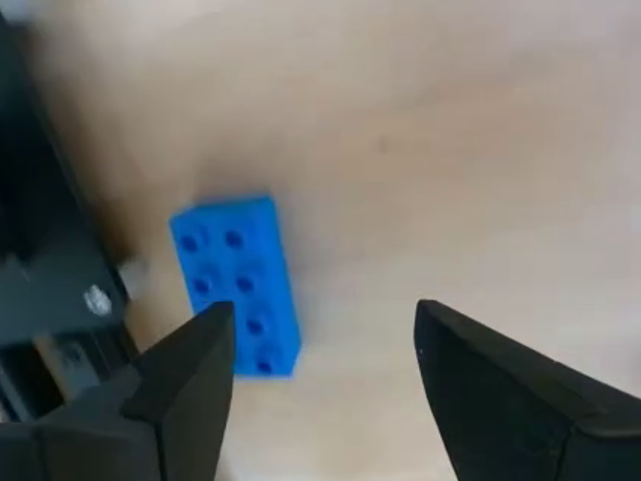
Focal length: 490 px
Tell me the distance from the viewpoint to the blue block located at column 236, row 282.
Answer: Roughly 17.1 cm from the viewpoint.
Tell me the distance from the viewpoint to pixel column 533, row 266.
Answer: Roughly 16.3 cm from the viewpoint.
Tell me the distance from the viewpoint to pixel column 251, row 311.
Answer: Roughly 17.3 cm from the viewpoint.
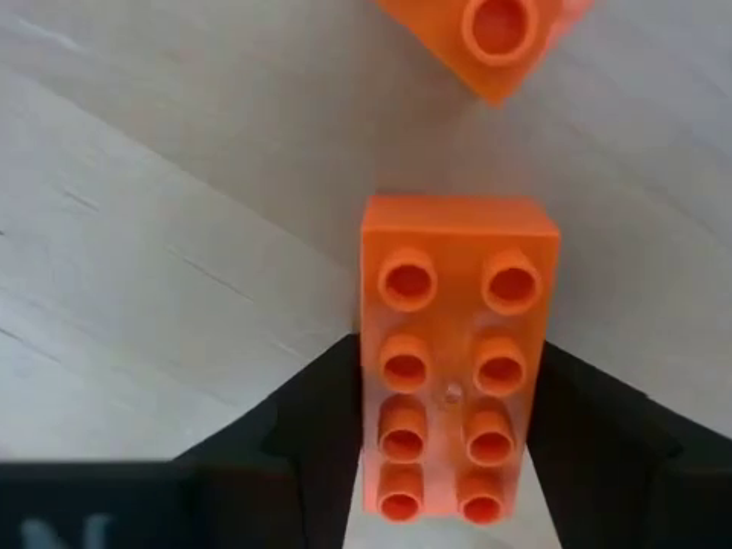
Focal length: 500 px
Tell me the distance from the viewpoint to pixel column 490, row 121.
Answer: Roughly 8.5 cm from the viewpoint.
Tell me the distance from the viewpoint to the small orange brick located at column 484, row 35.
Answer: Roughly 6.5 cm from the viewpoint.
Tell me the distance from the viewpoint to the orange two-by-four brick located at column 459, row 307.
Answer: Roughly 8.2 cm from the viewpoint.
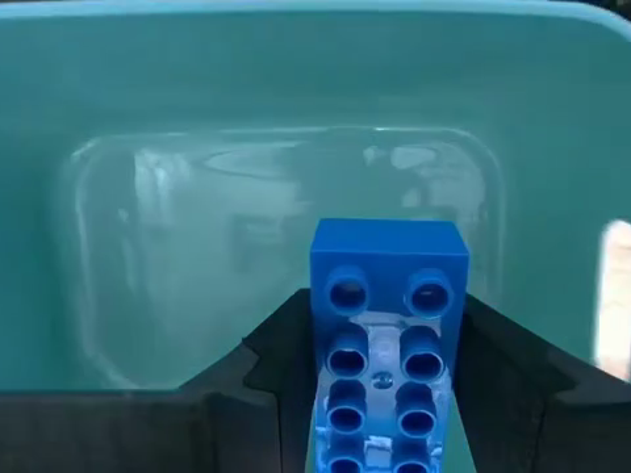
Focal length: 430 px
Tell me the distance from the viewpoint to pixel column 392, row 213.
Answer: Roughly 17.2 cm from the viewpoint.
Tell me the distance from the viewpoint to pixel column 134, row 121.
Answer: Roughly 16.4 cm from the viewpoint.
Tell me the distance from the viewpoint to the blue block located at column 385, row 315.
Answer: Roughly 8.7 cm from the viewpoint.
